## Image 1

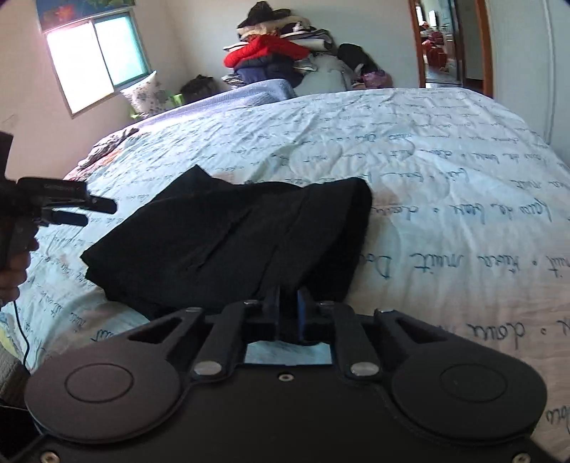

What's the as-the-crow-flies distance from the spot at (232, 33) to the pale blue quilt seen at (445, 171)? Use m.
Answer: It comes to 3.00 metres.
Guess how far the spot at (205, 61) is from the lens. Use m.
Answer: I'd say 2.61 metres.
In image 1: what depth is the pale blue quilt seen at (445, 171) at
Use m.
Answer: 0.27 metres from the camera.
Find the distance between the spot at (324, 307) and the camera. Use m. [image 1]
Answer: Roughly 0.10 metres.
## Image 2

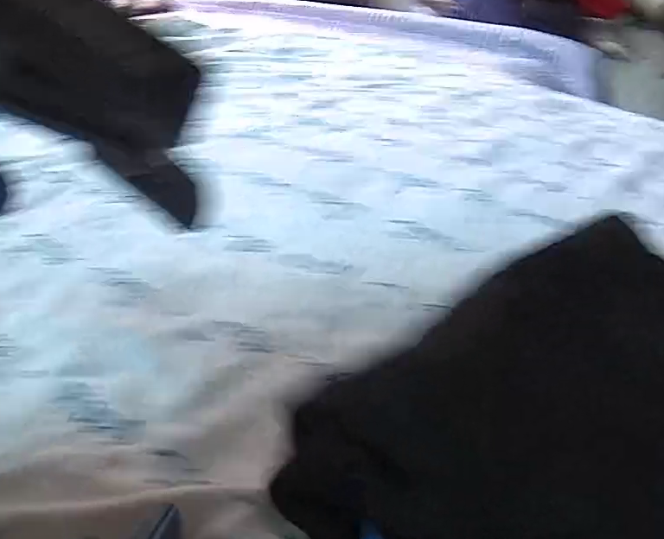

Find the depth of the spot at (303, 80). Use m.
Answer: I'd estimate 0.66 metres.
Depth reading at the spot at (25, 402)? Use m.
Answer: About 0.19 metres from the camera.
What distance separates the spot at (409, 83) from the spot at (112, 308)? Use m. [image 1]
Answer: Close to 2.74 metres.
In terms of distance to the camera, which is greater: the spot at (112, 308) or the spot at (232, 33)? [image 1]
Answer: The spot at (232, 33) is farther.
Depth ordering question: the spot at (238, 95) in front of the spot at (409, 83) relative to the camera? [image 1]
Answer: yes
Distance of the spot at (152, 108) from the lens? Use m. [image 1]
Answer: Around 2.17 metres.
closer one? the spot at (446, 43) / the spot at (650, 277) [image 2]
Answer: Going with the spot at (650, 277).
